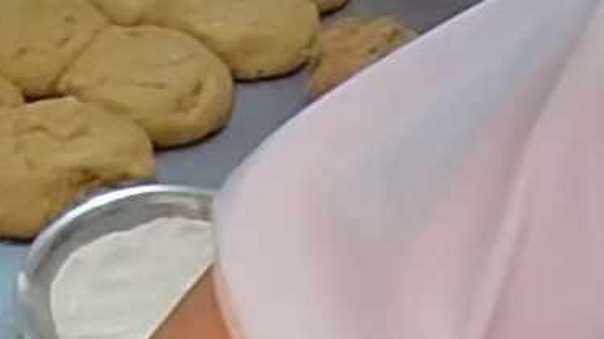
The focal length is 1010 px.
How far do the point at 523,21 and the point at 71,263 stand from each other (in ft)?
1.62

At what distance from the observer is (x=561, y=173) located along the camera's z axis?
0.28 m

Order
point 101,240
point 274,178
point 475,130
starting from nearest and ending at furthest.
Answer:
1. point 475,130
2. point 274,178
3. point 101,240

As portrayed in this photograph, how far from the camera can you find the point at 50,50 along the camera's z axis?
0.92m

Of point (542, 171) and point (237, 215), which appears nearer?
point (542, 171)

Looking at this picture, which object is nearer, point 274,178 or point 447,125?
point 447,125

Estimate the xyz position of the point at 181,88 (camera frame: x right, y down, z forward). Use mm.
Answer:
(-105, -71, 885)

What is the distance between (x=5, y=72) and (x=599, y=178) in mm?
733

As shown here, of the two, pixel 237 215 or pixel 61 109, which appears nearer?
pixel 237 215

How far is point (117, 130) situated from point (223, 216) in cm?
48.3

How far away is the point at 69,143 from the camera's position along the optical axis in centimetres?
80.7

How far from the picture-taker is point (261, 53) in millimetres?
950

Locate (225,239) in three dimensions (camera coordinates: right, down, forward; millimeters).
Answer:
(-28, 25, 367)

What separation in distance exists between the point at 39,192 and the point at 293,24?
0.30 meters

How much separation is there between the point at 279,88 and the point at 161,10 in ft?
0.45

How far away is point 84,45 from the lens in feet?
3.05

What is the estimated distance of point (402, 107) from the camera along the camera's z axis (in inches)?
13.18

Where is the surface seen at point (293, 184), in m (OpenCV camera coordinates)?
(-0.003, 0.005, 0.353)

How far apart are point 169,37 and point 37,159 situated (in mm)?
200

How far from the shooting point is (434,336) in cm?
31.3

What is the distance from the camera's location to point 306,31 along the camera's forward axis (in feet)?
3.16

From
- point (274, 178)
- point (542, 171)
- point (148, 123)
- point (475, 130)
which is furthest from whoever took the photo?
point (148, 123)

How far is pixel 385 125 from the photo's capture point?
0.34 metres
